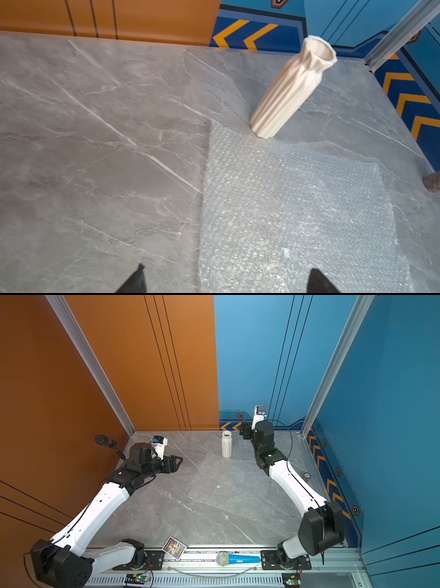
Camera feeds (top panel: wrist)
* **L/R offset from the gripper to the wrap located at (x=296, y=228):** 0.113 metres to the right
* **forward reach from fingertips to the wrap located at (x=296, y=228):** 0.225 metres
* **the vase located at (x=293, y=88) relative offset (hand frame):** 0.096 metres to the right; 0.022 metres up; 0.283 metres forward
